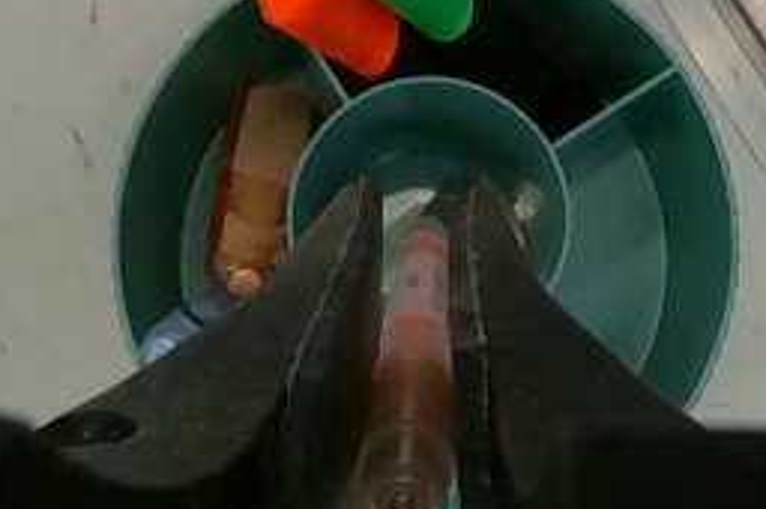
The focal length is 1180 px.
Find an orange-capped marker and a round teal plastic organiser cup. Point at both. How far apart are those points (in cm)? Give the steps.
Orange-capped marker: at (318, 4), depth ≈ 27.2 cm
Round teal plastic organiser cup: at (629, 223), depth ≈ 33.6 cm
Difference in the image plane ≈ 9.9 cm
Depth difference = 33.6 - 27.2 = 6.4 cm
Straight-line distance = √(difference in the image plane² + depth difference²) = √(9.9² + 6.4²) = 11.8 cm
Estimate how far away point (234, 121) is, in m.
0.32
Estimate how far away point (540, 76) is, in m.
0.31
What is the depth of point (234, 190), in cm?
29.4
